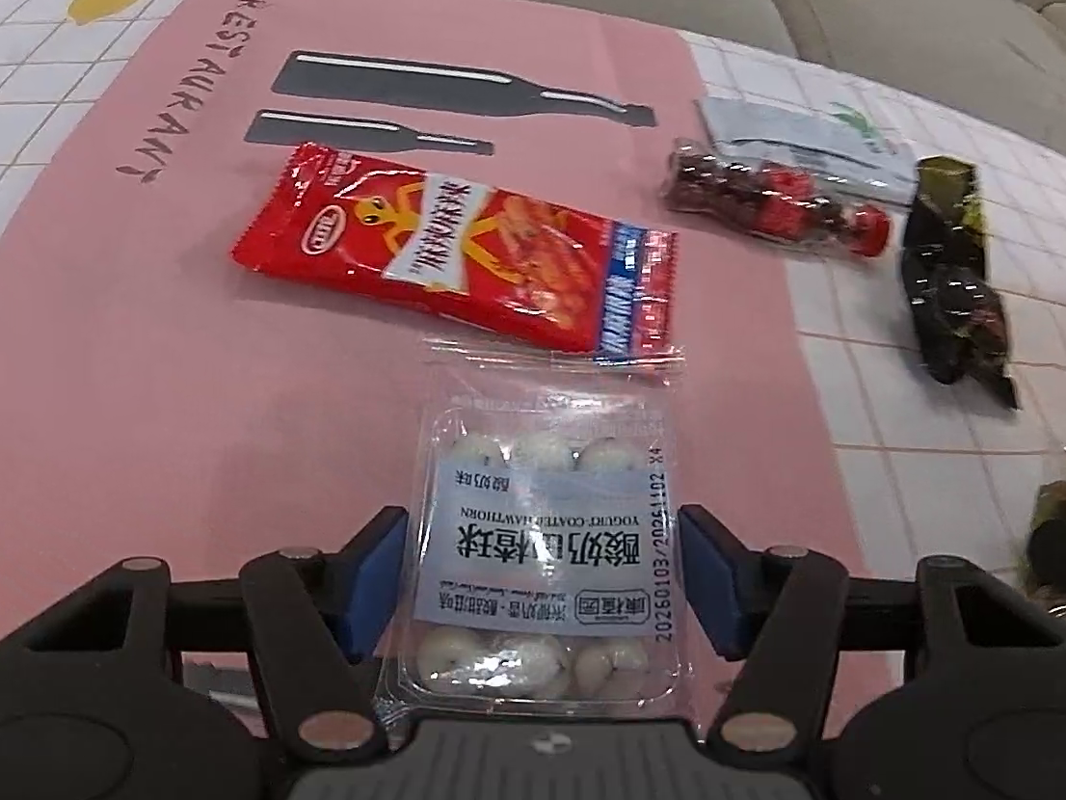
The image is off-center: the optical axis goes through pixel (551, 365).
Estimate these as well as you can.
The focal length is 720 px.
Question: Where in 3D space is the small red snack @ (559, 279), relative to the camera? Use the camera axes x right, y down, z forward and give the answer in millimeters.
Answer: (3, -23, 227)

Question: Taking the camera as the origin, where is the dark packet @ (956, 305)? Express it as x, y, z in millimeters along x right, y down, z forward.
Answer: (153, -18, 241)

